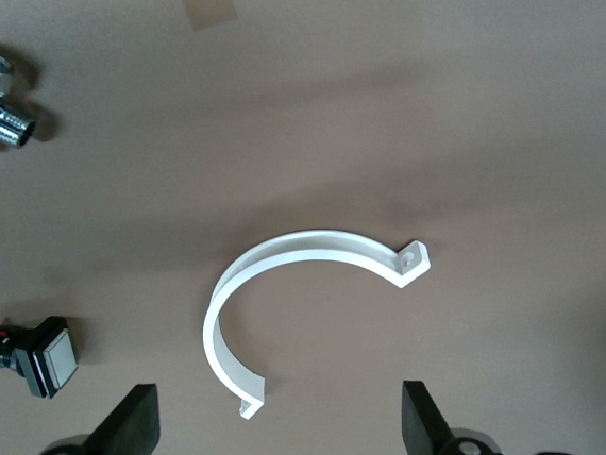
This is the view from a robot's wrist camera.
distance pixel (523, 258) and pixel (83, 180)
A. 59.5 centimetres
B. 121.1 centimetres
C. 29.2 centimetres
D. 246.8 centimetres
C
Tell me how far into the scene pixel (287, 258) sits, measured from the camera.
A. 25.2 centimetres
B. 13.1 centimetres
A
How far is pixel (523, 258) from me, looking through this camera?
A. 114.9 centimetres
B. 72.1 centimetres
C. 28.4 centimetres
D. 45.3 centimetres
C
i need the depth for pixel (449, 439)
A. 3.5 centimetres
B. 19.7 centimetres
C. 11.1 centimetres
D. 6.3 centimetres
C
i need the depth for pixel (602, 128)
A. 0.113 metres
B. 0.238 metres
B
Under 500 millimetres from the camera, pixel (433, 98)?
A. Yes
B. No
A
